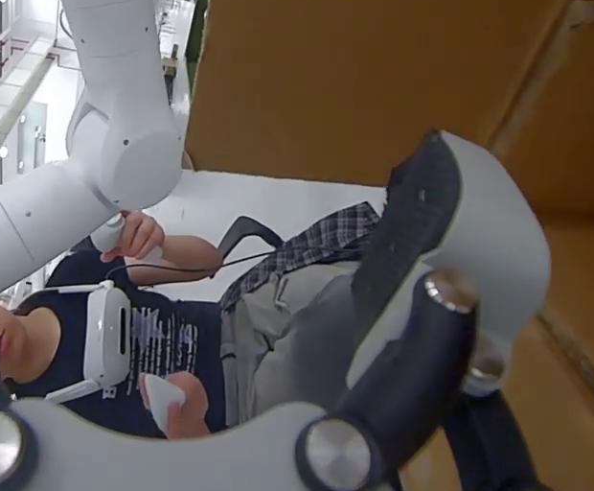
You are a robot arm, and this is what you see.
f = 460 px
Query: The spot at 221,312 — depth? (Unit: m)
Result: 0.969 meters.
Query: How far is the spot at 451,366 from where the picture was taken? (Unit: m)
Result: 0.078 meters.
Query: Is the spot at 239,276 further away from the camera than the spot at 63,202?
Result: Yes.
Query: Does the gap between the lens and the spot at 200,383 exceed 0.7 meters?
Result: Yes.
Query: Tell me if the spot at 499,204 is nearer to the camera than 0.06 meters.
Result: No.
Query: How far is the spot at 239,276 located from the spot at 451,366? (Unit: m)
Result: 0.953 meters.
